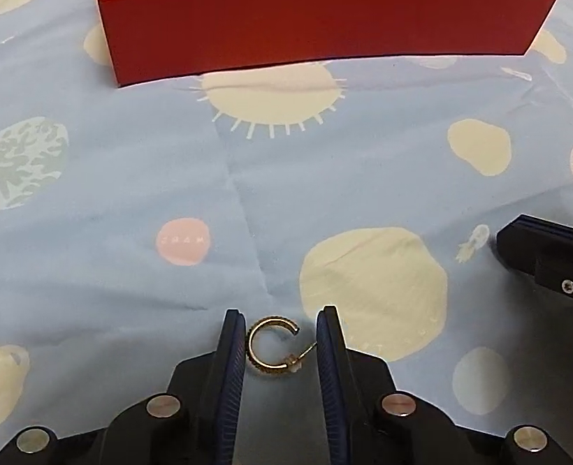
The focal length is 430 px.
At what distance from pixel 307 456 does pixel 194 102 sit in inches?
5.73

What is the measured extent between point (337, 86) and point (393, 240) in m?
0.08

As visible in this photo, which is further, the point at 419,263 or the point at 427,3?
the point at 427,3

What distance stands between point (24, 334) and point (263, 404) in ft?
0.28

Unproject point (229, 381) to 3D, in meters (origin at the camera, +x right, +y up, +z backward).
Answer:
(-0.013, -0.035, -0.096)

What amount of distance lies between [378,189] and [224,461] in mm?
121

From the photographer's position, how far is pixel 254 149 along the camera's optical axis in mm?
171

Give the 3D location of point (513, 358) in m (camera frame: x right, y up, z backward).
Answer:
(0.084, -0.047, -0.139)

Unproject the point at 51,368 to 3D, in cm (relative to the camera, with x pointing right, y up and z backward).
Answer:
(-7.8, -4.6, -12.4)

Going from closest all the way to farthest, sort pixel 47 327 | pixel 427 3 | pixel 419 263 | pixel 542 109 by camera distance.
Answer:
pixel 47 327, pixel 419 263, pixel 427 3, pixel 542 109

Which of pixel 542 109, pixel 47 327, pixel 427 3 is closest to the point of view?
pixel 47 327

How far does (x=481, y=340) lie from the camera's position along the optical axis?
14.2 centimetres

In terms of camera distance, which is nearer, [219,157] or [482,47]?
[219,157]

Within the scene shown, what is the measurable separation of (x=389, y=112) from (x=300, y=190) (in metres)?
0.06

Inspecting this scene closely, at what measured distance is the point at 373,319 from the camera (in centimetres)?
14.3

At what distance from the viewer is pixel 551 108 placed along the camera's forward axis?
20.6cm

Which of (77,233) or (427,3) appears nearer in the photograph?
(77,233)

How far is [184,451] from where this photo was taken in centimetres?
7.2

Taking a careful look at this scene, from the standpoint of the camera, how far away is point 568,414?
0.425ft

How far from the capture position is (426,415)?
0.07m

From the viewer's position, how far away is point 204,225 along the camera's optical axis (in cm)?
15.3

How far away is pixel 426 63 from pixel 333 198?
105 millimetres

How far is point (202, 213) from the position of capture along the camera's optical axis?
155 millimetres
